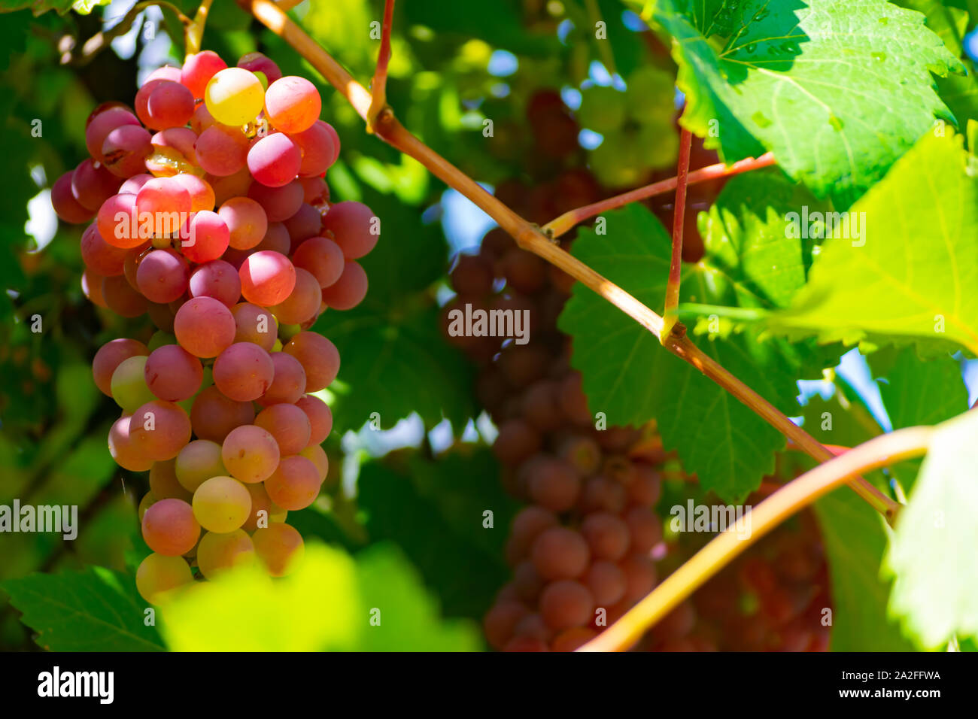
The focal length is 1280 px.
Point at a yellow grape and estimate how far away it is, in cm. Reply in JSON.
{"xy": [221, 504], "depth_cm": 34.0}
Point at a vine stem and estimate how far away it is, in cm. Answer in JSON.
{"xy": [757, 529], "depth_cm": 28.8}
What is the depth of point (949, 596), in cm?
27.1
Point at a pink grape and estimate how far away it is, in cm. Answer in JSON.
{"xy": [218, 415], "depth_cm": 35.4}
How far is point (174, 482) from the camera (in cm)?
35.8
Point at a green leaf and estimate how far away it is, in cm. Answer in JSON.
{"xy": [313, 608], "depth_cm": 25.4}
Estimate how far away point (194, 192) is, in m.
0.361
